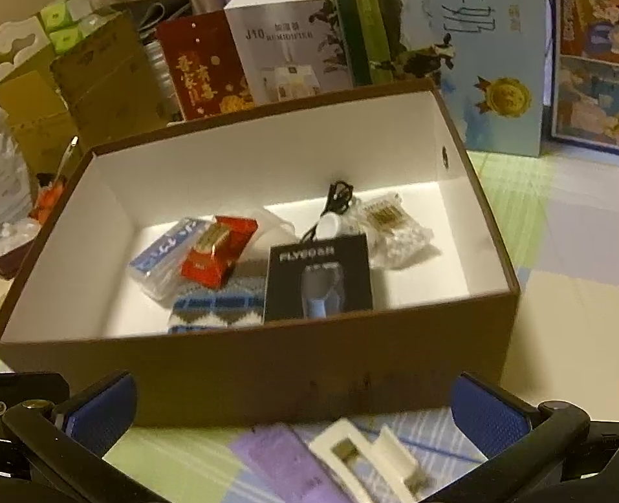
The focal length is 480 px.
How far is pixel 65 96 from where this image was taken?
1022 mm

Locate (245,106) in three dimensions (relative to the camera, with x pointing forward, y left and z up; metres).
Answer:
(0.599, 0.081, 0.186)

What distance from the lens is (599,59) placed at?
1.278 feet

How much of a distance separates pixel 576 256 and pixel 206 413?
1.064ft

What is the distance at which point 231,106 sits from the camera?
599 millimetres

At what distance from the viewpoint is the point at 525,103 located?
0.43 meters

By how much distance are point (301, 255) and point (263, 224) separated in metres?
0.07

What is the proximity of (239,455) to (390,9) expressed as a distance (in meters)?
0.40

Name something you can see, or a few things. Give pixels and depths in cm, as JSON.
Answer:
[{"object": "cloth", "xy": [289, 464], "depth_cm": 28.8}, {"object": "clip", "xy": [372, 453], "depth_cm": 27.5}]

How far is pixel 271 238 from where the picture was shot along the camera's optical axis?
1.399ft

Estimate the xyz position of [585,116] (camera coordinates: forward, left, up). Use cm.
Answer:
(44.0, -29.3, 14.4)

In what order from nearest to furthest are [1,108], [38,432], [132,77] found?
[38,432] < [1,108] < [132,77]

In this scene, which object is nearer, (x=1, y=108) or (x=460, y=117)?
(x=460, y=117)

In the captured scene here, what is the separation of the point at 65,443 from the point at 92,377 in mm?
243

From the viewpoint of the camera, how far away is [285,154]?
0.45 metres

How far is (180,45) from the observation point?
544 mm

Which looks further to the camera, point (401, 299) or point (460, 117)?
point (460, 117)

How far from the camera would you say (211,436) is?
0.33 metres
